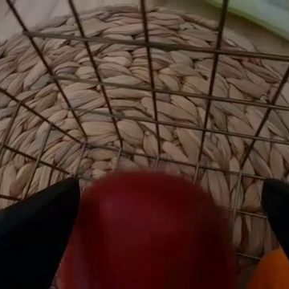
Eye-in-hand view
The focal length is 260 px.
What is the lateral distance, with direction, from the gripper tips to the apple @ [147, 229]? (in cm) Number only. Positive means left.

+1.2

